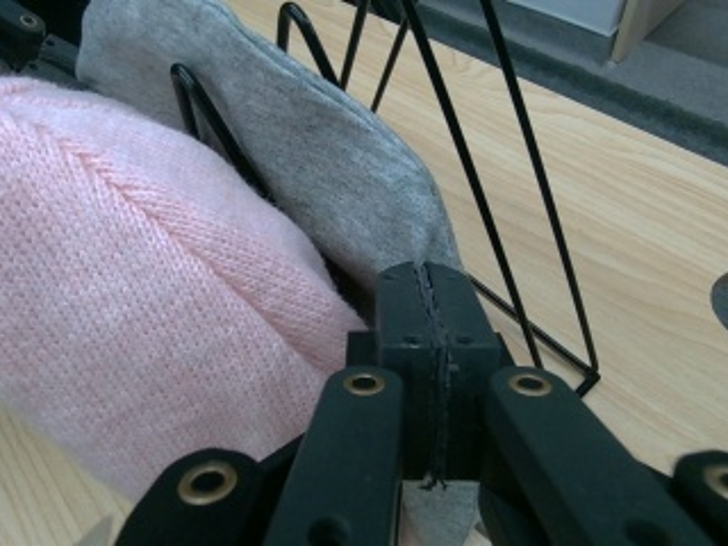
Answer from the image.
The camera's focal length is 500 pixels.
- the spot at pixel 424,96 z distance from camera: 37.5cm
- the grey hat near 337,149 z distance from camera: 9.3cm
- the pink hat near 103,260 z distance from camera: 8.6cm
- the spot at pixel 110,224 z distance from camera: 8.5cm
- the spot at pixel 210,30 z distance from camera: 9.3cm
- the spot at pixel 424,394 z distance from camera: 7.6cm
